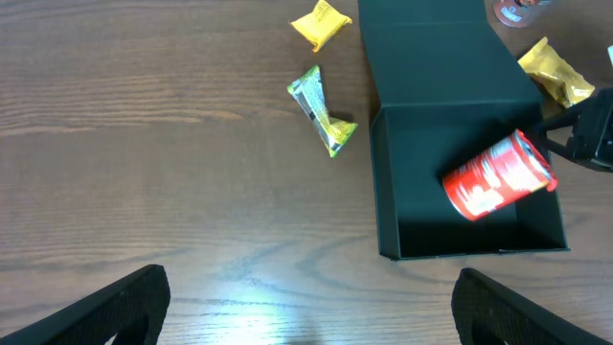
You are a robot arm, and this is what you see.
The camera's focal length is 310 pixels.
<question>Looking from the camera, where would a wedge on the yellow packet at [318, 25] stop it from drifting sideways into the red can at [508, 172], left or right?</question>
<answer>Right</answer>
<question>Would it be wrong to say the part of the box at [461, 96] is in the left half of the picture?</question>
<answer>Yes</answer>
<question>Suppose wrapping paper unrolled sideways across the frame reached the red can at [508, 172] first and the yellow packet at [318, 25] second. Which edge, left or right, did it start at?</question>
<answer>Right</answer>
